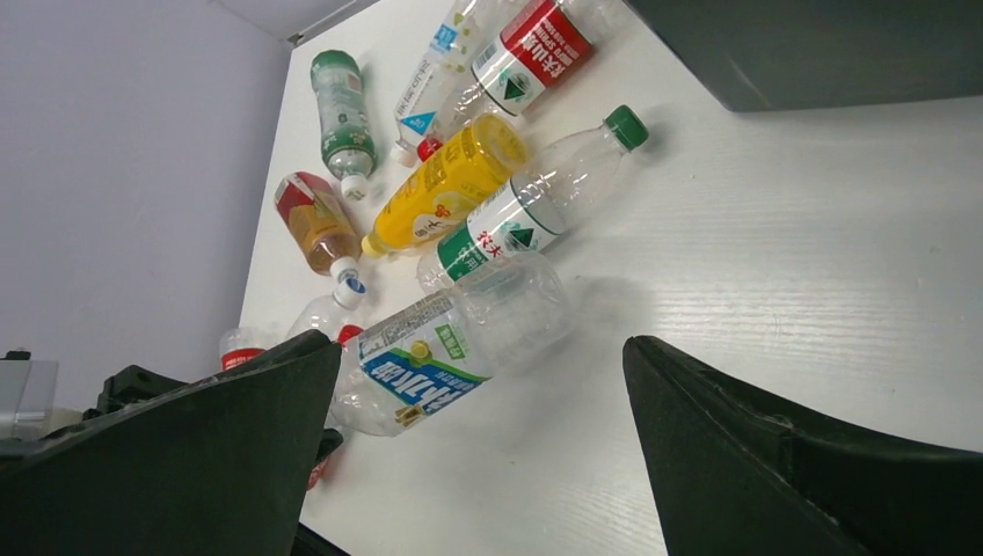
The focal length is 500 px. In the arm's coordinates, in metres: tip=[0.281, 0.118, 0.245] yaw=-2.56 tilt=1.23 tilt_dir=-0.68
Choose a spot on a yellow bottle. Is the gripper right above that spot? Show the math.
Yellow bottle: pixel (461, 174)
Going straight down, the gripper lands at: (721, 372)
Error right in the picture ~ -0.176 m
Error up in the picture ~ 0.169 m
Picture right, in the arm's axes = (cos(yaw), sin(yaw)) = (cos(-2.56), sin(-2.56)) = (-0.836, -0.549)
Picture up, in the arm's axes = (-sin(yaw), cos(yaw)) = (0.549, -0.836)
Move = error right * picture right + error up * picture up = -0.176 * (-0.836, -0.549) + 0.169 * (0.549, -0.836) = (0.240, -0.045) m
New position = tip + move = (0.281, 0.118) + (0.240, -0.045) = (0.521, 0.073) m
Length of the move = sqrt(0.240**2 + (-0.045)**2) = 0.244 m
Lined up (within 0.02 m)? 0.244 >= 0.02, so no
